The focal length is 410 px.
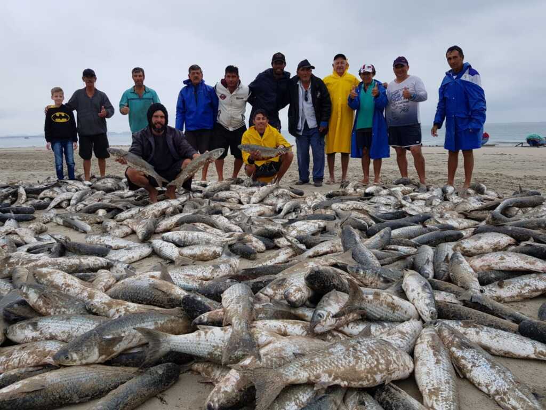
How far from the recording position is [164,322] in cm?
312

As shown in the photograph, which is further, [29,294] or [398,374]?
[29,294]

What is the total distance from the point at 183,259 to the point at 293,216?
250 centimetres

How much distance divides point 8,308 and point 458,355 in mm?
3508

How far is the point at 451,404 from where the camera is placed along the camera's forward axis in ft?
8.09

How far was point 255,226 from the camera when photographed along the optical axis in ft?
20.6

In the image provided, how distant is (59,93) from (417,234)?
9.89 meters

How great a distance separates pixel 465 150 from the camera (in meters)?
9.01

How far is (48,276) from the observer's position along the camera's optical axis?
3.99m

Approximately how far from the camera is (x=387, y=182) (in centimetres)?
1112

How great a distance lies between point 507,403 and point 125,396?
94.5 inches

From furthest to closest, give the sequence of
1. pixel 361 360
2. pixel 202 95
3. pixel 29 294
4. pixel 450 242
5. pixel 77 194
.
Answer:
pixel 202 95 > pixel 77 194 > pixel 450 242 > pixel 29 294 > pixel 361 360

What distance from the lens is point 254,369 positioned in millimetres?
2359

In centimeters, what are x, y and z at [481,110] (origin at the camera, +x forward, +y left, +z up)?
(862, -440, 198)

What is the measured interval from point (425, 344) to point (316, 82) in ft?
26.6

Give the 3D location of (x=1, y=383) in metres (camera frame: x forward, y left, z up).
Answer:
(2.73, 1.81, -1.19)

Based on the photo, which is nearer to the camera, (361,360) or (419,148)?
(361,360)

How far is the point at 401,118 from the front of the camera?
30.7 ft

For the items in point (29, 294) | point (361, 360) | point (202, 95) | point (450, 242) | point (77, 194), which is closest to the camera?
point (361, 360)

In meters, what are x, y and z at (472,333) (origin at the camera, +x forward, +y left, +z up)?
(3.07, -1.50, -0.97)

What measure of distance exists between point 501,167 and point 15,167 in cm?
2047

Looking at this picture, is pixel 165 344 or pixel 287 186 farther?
pixel 287 186

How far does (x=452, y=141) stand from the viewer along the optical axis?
8992 millimetres
